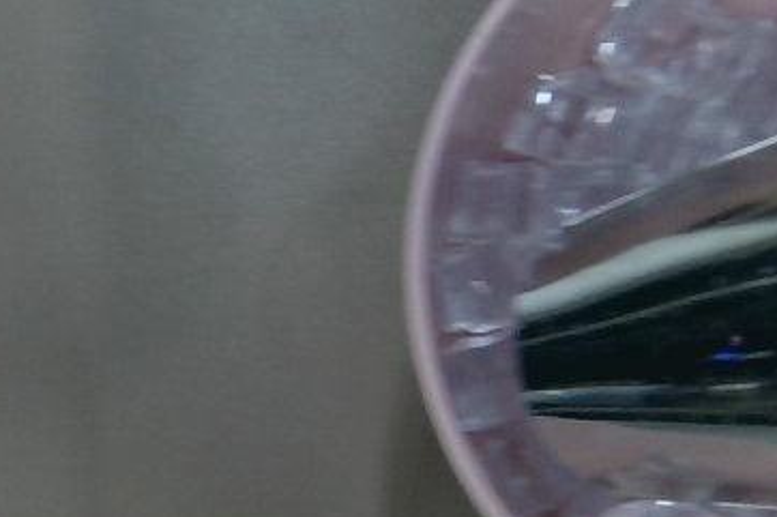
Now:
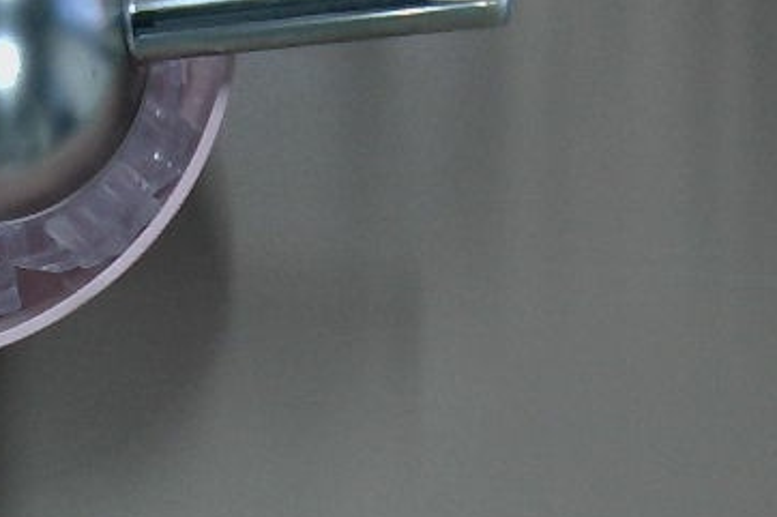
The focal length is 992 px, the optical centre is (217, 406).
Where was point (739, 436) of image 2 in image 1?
out of view
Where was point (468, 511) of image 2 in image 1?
out of view
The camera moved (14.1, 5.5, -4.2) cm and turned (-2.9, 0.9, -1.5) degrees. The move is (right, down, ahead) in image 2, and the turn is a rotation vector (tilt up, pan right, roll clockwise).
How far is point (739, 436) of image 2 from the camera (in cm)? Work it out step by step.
Same point in image 1: out of view, so can't triangulate
Depth ≈ 37.3 cm
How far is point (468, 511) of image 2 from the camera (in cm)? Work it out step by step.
Same point in image 1: out of view, so can't triangulate
Depth ≈ 36.7 cm
